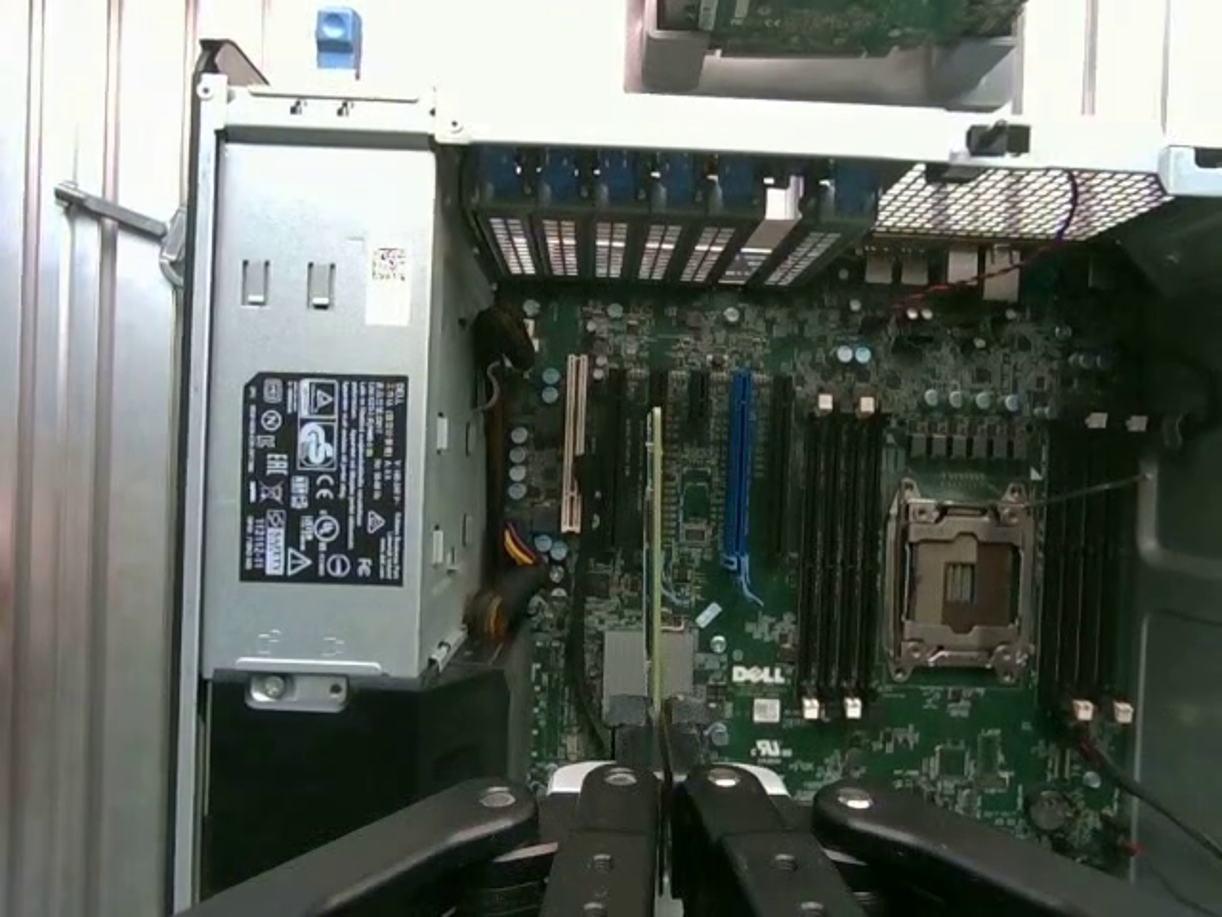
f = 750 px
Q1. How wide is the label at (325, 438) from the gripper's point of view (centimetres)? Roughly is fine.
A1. About 5 centimetres, judging by the image.

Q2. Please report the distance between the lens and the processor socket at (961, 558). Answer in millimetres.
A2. I'd say 377 millimetres.

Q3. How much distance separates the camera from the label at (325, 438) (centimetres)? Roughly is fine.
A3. I'd say 23 centimetres.

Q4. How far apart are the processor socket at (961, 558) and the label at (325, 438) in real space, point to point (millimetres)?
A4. About 307 millimetres, straight-line.

